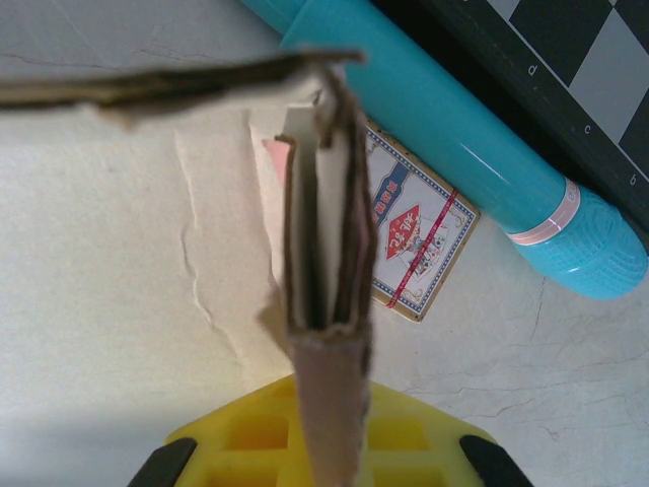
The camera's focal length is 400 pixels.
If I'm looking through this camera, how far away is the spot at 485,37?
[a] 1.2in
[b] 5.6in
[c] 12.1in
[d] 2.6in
b

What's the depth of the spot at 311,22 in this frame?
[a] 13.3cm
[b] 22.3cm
a

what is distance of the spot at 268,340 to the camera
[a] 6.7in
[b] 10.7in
a

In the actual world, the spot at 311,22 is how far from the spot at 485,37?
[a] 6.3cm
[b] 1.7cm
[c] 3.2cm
a

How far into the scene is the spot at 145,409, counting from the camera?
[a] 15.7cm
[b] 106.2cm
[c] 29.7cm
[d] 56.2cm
a

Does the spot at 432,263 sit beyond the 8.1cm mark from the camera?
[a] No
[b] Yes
b

